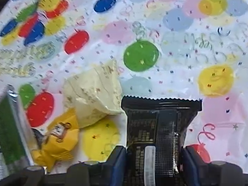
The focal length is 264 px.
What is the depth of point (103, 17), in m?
0.386
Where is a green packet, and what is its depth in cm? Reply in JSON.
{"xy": [9, 132], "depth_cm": 24.4}
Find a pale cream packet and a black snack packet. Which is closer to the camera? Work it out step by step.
Pale cream packet: pixel (94, 94), depth ≈ 24.7 cm
Black snack packet: pixel (157, 143), depth ≈ 13.6 cm
Compare the depths: 13.6 < 24.7
Answer: black snack packet
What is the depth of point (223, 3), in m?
0.367
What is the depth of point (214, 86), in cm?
28.3
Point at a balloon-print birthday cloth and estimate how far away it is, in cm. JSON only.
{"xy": [178, 20], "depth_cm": 35.6}
